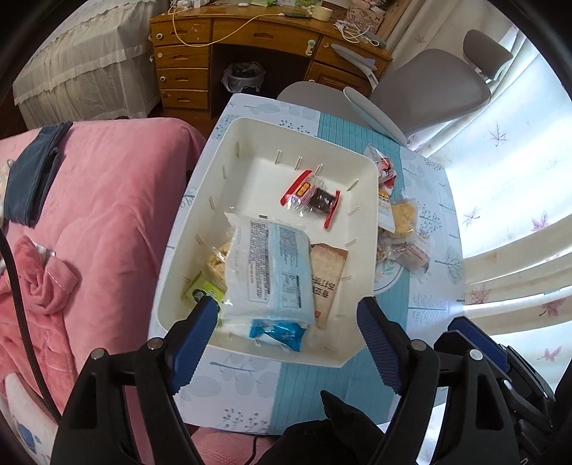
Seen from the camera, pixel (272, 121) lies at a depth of 43 cm.
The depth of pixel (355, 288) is 31 cm.
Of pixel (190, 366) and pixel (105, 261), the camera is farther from pixel (105, 261).
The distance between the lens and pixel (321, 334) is 32 cm.
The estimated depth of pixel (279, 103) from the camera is 45 cm.
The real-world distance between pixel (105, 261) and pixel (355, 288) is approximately 53 cm.
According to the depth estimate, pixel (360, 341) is 25 cm from the camera.
